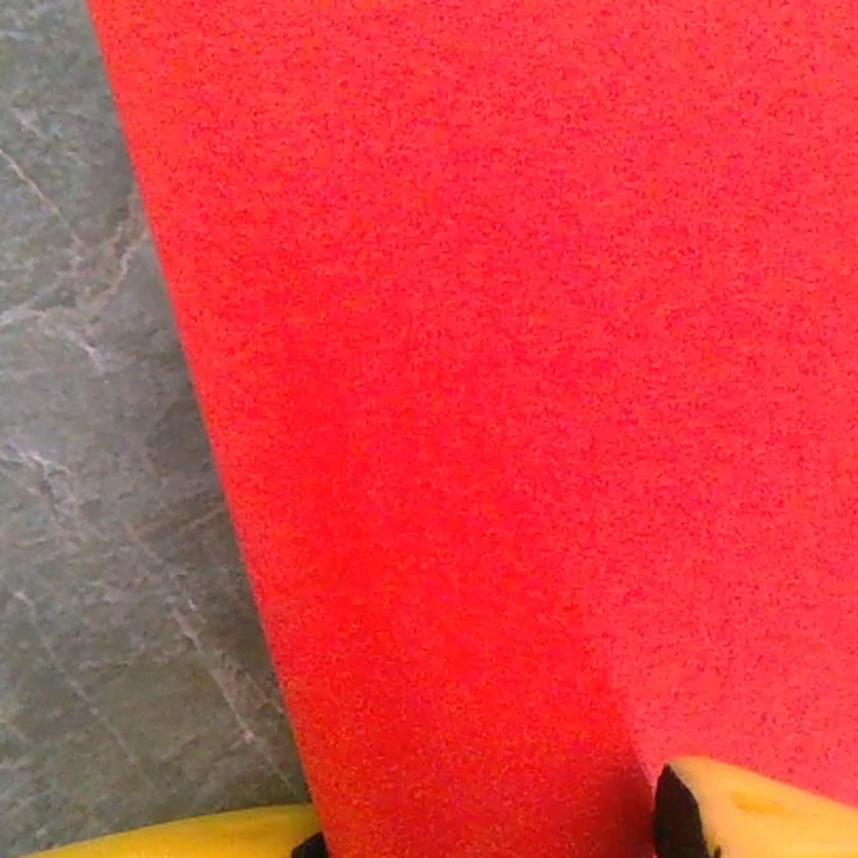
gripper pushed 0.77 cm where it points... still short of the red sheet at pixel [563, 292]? Yes.
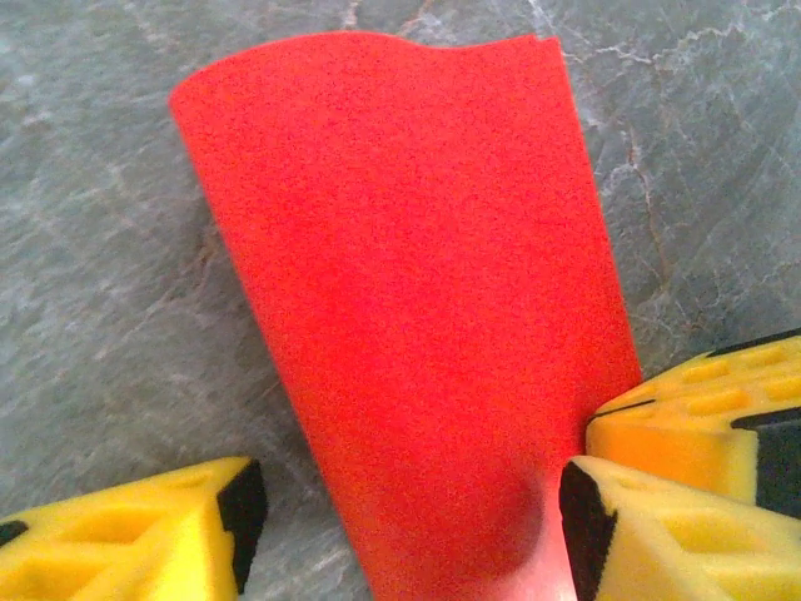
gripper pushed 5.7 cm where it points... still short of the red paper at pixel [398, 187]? No.
